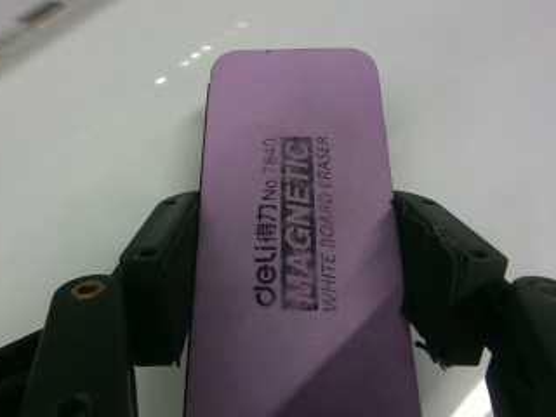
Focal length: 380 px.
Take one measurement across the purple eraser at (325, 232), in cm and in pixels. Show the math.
Physical size ≈ 4.4 cm
Edges: (200, 232), (395, 232)
Apparent size = 395 - 200 = 195 px
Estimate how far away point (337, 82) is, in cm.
10.0
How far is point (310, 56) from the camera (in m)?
0.103
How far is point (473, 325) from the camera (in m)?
0.067
